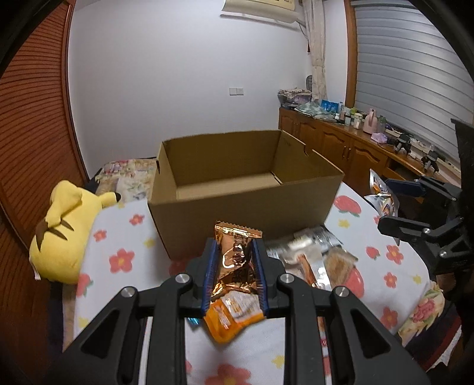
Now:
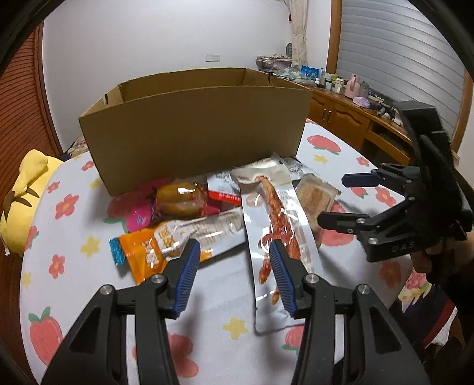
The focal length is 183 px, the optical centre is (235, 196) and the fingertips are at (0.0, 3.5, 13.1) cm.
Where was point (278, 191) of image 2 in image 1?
[312, 267]
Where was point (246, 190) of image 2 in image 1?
[290, 267]
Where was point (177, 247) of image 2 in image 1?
[243, 313]
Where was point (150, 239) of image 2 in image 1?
[221, 306]
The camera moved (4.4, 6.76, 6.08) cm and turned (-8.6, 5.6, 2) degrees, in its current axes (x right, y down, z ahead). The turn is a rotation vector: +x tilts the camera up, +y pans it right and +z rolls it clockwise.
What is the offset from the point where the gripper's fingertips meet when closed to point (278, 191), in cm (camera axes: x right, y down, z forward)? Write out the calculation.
In image 1: (312, 267)
Lens distortion: too large to triangulate
Estimated depth ≈ 19.7 cm
Right of the camera = (x - centre x) × depth / focal length = (278 - 235) × 19.7 / 183 = 4.6 cm
Down from the camera = (y - centre y) × depth / focal length = (191 - 196) × 19.7 / 183 = -0.5 cm
Offset = (right, down, depth) - fingertips = (4.6, -0.5, 19.7) - (0.0, 3.5, 13.1) = (4.6, -4.0, 6.6) cm
Between the fingers? no
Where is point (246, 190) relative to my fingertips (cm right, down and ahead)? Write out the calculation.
In image 1: (290, 267)
Lens distortion: too large to triangulate
Estimated depth ≈ 19.5 cm
Right of the camera = (x - centre x) × depth / focal length = (246 - 235) × 19.5 / 183 = 1.2 cm
Down from the camera = (y - centre y) × depth / focal length = (190 - 196) × 19.5 / 183 = -0.6 cm
Offset = (right, down, depth) - fingertips = (1.2, -0.6, 19.5) - (0.0, 3.5, 13.1) = (1.2, -4.1, 6.4) cm
Between the fingers? no
